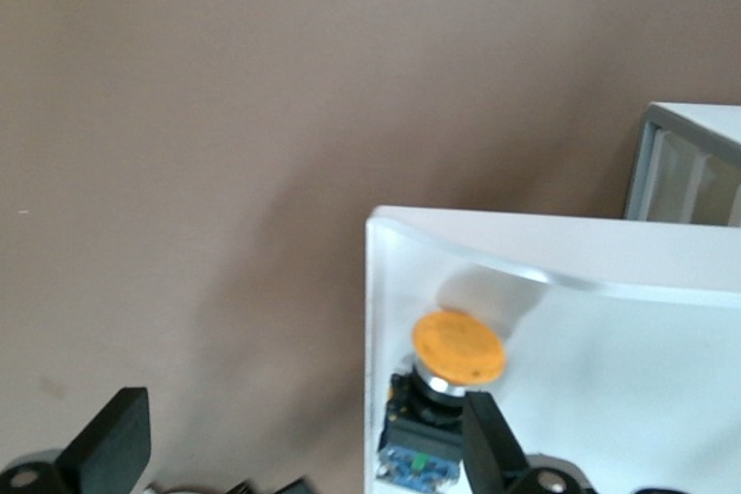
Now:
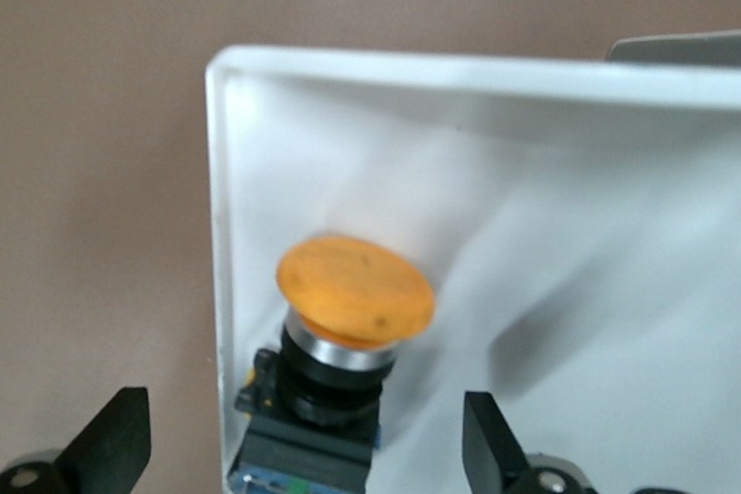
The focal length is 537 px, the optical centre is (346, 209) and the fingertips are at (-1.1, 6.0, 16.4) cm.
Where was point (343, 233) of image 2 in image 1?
[448, 307]
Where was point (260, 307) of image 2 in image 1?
[395, 347]
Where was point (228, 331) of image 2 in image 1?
[376, 364]
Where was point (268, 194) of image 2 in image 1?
[403, 283]
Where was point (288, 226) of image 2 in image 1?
[415, 303]
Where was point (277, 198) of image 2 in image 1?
[409, 286]
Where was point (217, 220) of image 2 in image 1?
[370, 302]
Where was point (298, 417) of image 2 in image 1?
[422, 419]
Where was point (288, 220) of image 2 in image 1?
[414, 300]
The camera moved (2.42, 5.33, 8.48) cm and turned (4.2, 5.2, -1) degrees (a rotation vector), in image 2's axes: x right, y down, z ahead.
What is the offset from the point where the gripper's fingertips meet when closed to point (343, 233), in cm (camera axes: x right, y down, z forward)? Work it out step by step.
Match in image 1: (448, 307)
Lens distortion: small
With the camera's turn undone = (448, 307) rotated by (-4.2, -5.2, 1) degrees = (397, 348)
Disparity in y = 348 − 233 = 115 px
Pixels from centre = 348 − 209 = 139 px
Depth = (focal length × move down − pixels from centre × move ahead) ÷ disparity = (537 × 5.33 − 139 × 8.48) ÷ 115 = (2862.21 − 1178.72) ÷ 115 = 1683.49 ÷ 115 = 14.6 cm
Right of the camera = (x − centre x) × depth ÷ focal length = (343 − 346) × 14.6 ÷ 537 = -0.1 cm
Down from the camera = (y − centre y) × depth ÷ focal length = (233 − 209) × 14.6 ÷ 537 = 0.7 cm
Offset = (right, down, depth) − fingertips = (-0.1, 0.7, 14.6) − (-1.1, 6.0, 16.4) = (1.0, -5.3, -1.8) cm
If I closed now, would that point be between the fingertips? no
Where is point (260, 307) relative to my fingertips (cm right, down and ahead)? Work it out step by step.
Match in image 1: (395, 347)
Lens distortion: small
With the camera's turn undone = (395, 347) rotated by (-4.2, -5.2, 1) degrees = (344, 390)
Disparity in x = 344 − 260 = 84 px
Pixels from centre = 344 − 346 = -2 px
Depth = (focal length × move right − pixels from centre × move ahead) ÷ disparity = (537 × 2.42 − (-2) × 8.48) ÷ 84 = (1299.54 − (-16.96)) ÷ 84 = 1316.5 ÷ 84 = 15.7 cm
Right of the camera = (x − centre x) × depth ÷ focal length = (260 − 346) × 15.7 ÷ 537 = -2.5 cm
Down from the camera = (y − centre y) × depth ÷ focal length = (307 − 209) × 15.7 ÷ 537 = 2.9 cm
Offset = (right, down, depth) − fingertips = (-2.5, 2.9, 15.7) − (-1.1, 6.0, 16.4) = (-1.4, -3.1, -0.7) cm
If I closed now, would that point be between the fingertips? no
